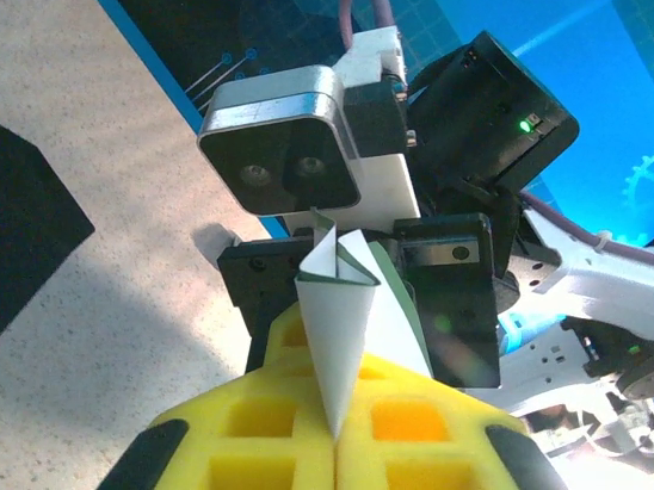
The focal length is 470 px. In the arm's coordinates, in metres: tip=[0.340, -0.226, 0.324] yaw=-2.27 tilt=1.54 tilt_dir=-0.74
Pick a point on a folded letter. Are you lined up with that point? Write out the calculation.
Folded letter: at (346, 317)
Going straight down, the gripper lands: below the image
Gap right in the image ≈ -0.023 m
Gap up in the image ≈ -0.015 m (measured in the arm's xy plane; from this camera angle, the point appears above the landing spot)
Image right, in the arm's axes = (cos(yaw), sin(yaw)) = (cos(-2.27), sin(-2.27)) = (-0.644, -0.765)
Image up, in the arm's axes = (-sin(yaw), cos(yaw)) = (0.765, -0.644)
Move = gap right * image right + gap up * image up = -0.023 * (-0.644, -0.765) + (-0.015) * (0.765, -0.644) = (0.003, 0.027) m
New position = tip + move = (0.340, -0.226) + (0.003, 0.027) = (0.343, -0.199) m
Length of the move = sqrt(0.003^2 + 0.027^2) = 0.027 m
Lined up (within 0.02 m)? 0.027 >= 0.02, so no
